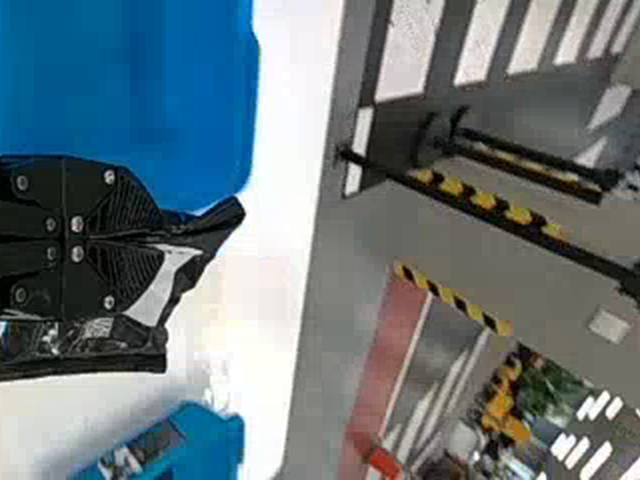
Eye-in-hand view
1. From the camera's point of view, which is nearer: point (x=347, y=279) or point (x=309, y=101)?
Point (x=309, y=101)
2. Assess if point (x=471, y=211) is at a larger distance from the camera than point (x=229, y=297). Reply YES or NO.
YES
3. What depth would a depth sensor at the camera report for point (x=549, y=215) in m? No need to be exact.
2.3 metres
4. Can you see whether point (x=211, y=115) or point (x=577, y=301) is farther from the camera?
Point (x=577, y=301)
